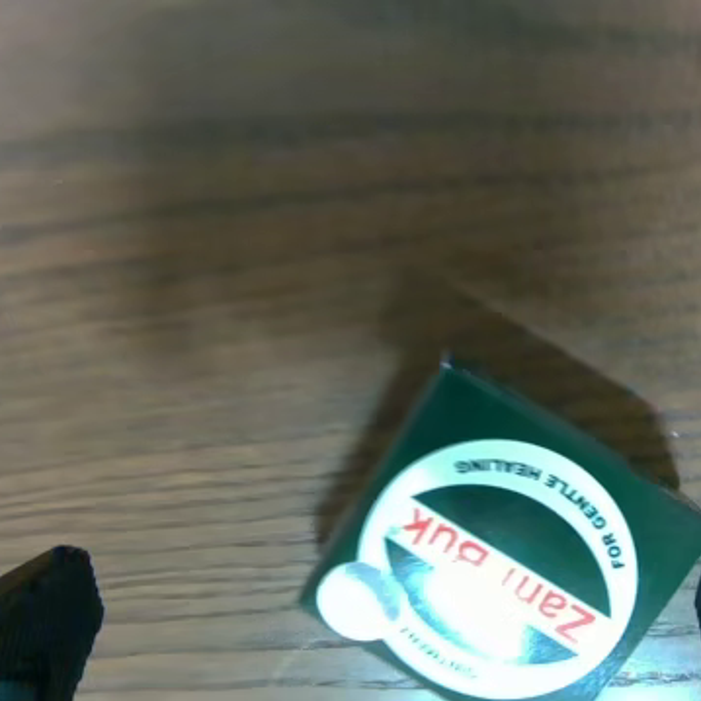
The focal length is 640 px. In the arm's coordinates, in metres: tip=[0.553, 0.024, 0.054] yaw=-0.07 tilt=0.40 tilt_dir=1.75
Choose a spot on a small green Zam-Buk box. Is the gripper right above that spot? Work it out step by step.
Small green Zam-Buk box: pixel (512, 547)
Spot straight below the gripper: (396, 501)
Offset right in the image ≈ 0.024 m
Offset up in the image ≈ -0.008 m
Image right, in the arm's axes = (cos(yaw), sin(yaw)) = (cos(-0.07), sin(-0.07)) = (0.998, -0.070)
Image up, in the arm's axes = (-sin(yaw), cos(yaw)) = (0.070, 0.998)
Move = offset right * image right + offset up * image up = 0.024 * (0.998, -0.070) + (-0.008) * (0.070, 0.998) = (0.023, -0.010) m
Goal = tip + move = (0.553, 0.024) + (0.023, -0.010) = (0.576, 0.014) m
Distance to move = sqrt(0.023^2 + (-0.010)^2) = 0.025 m
Lined up (within 0.02 m)? 0.025 >= 0.02, so no
